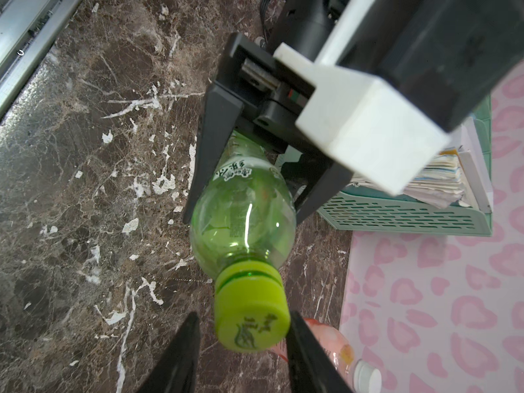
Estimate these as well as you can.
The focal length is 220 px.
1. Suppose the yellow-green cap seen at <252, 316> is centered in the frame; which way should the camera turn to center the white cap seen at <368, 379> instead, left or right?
Right.
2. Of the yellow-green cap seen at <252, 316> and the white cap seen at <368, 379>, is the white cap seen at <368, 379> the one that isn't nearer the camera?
Yes.
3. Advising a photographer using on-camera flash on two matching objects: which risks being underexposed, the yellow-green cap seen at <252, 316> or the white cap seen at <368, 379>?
The white cap.
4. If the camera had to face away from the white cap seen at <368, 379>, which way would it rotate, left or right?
Left.
